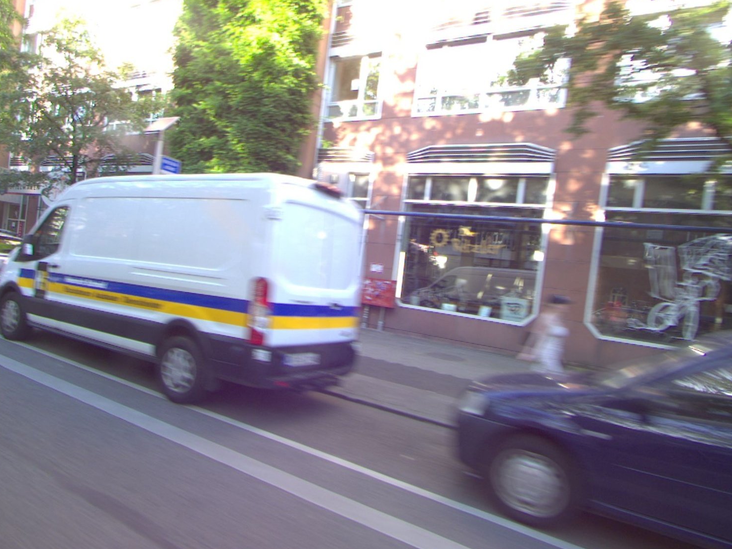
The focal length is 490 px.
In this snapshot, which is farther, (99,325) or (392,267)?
(392,267)

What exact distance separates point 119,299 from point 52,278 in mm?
1561

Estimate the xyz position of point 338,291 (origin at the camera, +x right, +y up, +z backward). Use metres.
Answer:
(-0.33, -0.19, -5.66)

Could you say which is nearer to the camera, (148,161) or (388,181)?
(388,181)

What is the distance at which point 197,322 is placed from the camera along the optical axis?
4.96 metres

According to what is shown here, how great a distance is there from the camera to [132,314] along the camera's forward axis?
5.49m

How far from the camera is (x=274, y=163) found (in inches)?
549

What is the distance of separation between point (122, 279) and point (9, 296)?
2712mm

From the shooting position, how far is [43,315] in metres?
6.40

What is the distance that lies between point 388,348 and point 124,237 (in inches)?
263

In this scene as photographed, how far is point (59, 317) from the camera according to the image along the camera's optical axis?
6.23 metres

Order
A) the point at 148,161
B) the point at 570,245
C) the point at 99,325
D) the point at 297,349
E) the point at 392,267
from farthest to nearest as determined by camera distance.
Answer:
the point at 148,161, the point at 392,267, the point at 570,245, the point at 99,325, the point at 297,349

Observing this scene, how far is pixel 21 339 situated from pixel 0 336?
31.5 inches

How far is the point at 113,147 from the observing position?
1782 cm

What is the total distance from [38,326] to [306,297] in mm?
4184

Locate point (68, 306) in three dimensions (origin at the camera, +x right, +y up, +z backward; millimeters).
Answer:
(-3875, -407, -6114)

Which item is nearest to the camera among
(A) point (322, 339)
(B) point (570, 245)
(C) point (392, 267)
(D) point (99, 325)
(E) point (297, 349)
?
(E) point (297, 349)

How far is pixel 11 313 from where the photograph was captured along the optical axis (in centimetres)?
683

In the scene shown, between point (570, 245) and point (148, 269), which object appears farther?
point (570, 245)

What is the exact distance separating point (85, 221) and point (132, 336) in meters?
1.79

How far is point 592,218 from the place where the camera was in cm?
1165

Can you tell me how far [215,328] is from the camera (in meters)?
4.88

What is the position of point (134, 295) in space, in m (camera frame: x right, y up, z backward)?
(-2.67, -0.24, -5.47)
